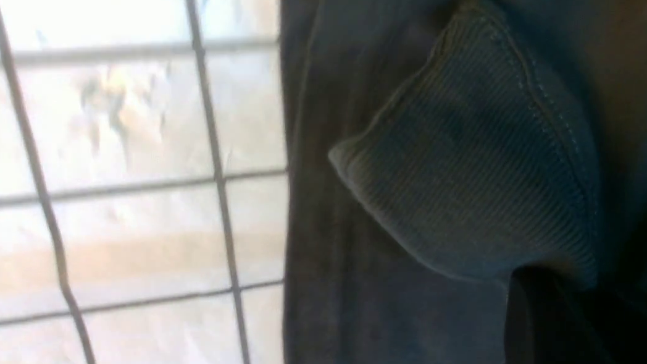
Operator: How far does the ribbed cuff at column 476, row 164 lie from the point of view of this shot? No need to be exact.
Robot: About 0.14 m.
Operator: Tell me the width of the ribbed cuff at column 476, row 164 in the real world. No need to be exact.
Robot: 0.06 m
